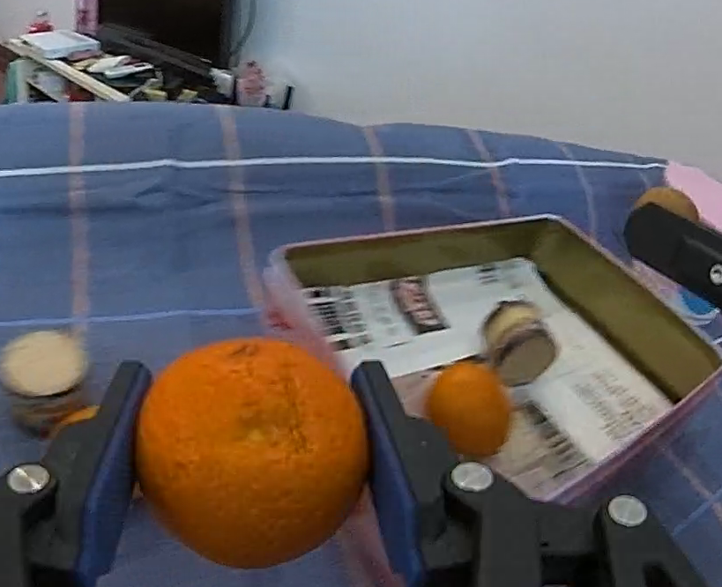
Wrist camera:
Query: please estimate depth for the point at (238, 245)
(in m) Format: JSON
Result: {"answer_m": 0.285}
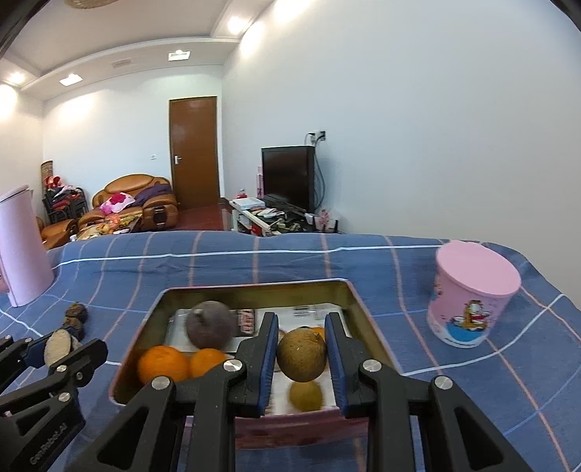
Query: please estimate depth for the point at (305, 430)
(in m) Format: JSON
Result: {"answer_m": 0.107}
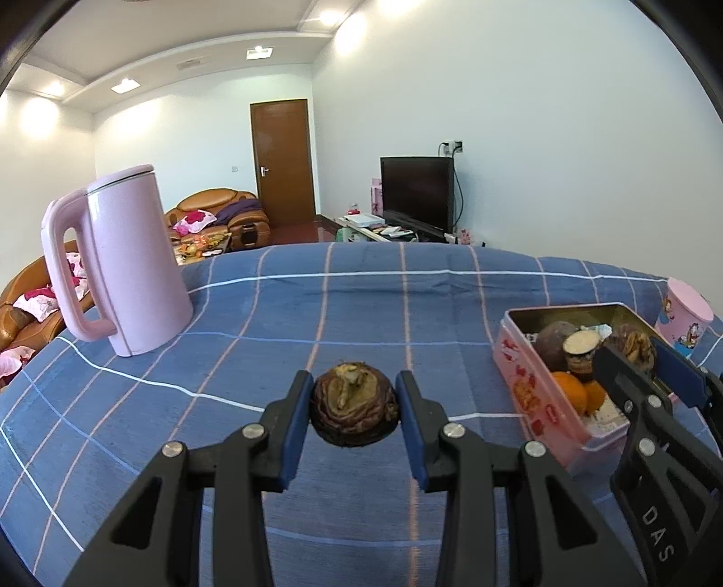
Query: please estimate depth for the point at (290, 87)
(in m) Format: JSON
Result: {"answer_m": 3.169}
